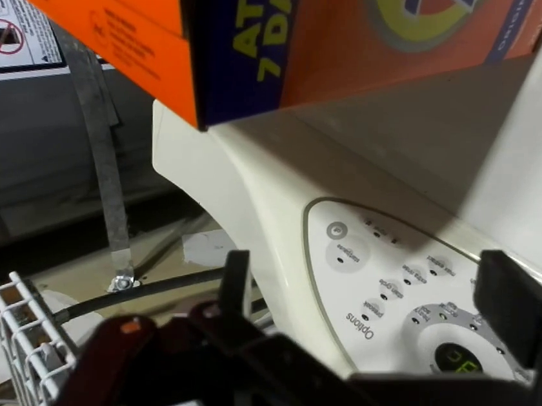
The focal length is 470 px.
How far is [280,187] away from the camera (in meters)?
0.45

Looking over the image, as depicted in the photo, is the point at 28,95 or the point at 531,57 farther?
the point at 28,95

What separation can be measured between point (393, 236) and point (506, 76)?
0.15 metres

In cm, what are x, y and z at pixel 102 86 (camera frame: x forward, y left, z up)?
(65.7, 23.1, 16.1)

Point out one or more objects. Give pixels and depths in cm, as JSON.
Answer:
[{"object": "Tide box", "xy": [329, 42], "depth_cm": 17.7}, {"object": "button panel", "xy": [359, 287], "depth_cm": 37.4}]

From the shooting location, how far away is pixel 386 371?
0.33m

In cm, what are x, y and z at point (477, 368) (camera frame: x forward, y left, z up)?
(31.8, -14.1, -11.3)

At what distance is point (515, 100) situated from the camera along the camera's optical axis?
0.35 metres

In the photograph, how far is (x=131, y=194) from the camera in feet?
2.80

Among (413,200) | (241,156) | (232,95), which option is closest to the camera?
(232,95)

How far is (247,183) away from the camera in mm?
464

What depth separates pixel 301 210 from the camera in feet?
1.40

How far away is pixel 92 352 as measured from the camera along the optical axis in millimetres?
102

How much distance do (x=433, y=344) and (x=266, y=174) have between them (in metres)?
0.21

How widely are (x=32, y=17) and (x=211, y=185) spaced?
305 mm

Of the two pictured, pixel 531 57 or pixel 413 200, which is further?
pixel 413 200

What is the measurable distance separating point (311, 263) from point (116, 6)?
275mm

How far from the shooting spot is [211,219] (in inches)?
40.43
